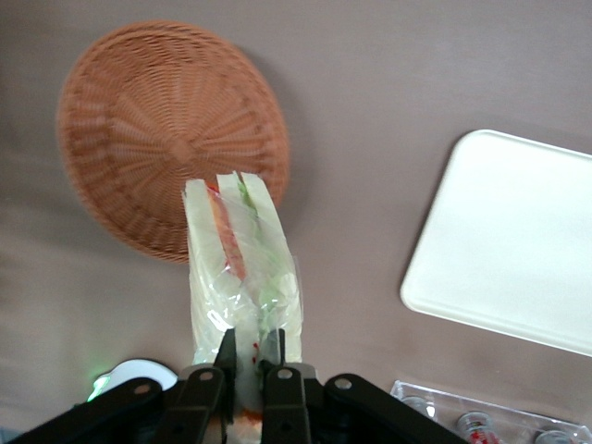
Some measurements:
- How far from the camera would you say the basket located at [157, 120] is?
- 47.1 cm.
- Distance, the basket located at [157, 120] to the wrapped sandwich located at [242, 268]?
- 38.2 cm.
- Need depth of the wrapped sandwich located at [242, 268] from the camera.
- 16.3 cm.
